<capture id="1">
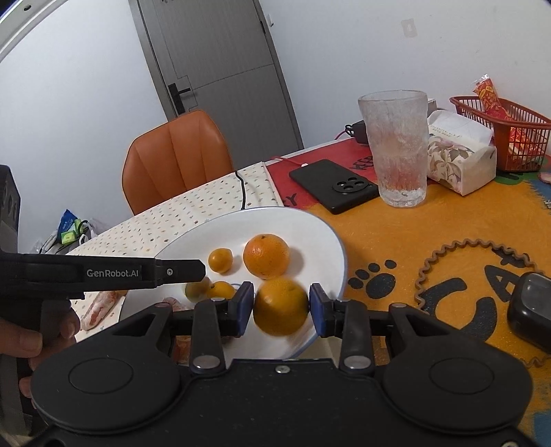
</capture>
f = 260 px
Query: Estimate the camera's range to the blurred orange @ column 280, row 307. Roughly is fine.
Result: About 122 mm.
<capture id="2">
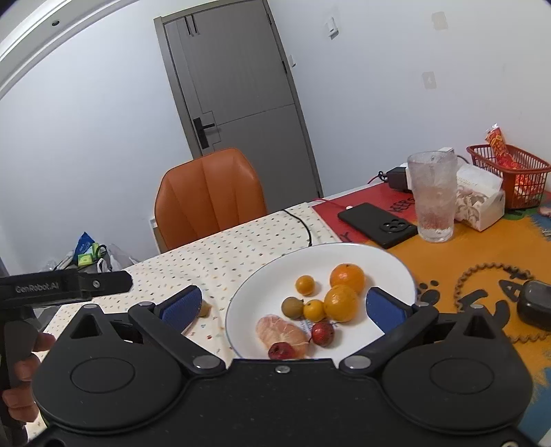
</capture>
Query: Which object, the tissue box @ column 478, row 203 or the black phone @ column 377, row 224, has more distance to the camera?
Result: The black phone.
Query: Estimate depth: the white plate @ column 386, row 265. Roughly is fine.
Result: About 284 mm.
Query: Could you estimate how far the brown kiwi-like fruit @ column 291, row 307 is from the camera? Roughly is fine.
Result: About 279 mm.
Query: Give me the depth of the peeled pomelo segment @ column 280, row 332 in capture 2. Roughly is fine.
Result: About 248 mm.
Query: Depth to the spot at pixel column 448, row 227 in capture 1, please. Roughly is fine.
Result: About 227 mm.
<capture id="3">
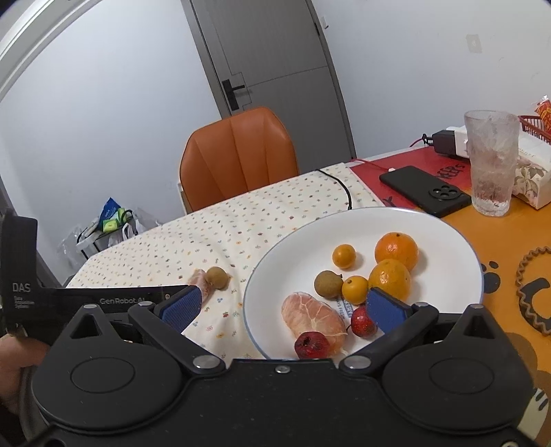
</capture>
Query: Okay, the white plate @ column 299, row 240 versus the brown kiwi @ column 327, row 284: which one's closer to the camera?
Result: The brown kiwi.
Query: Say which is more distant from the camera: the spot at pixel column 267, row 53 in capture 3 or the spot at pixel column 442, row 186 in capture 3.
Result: The spot at pixel column 267, row 53 in capture 3.
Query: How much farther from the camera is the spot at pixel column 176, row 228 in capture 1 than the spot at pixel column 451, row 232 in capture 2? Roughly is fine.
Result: 65 mm.
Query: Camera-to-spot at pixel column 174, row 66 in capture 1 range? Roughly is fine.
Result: About 1422 mm.
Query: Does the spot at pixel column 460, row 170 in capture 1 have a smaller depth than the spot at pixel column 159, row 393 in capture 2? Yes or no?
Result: No.
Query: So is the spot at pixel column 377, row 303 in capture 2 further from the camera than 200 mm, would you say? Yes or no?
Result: No.
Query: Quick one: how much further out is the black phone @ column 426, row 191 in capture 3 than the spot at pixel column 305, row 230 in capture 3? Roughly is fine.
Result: About 44 mm.
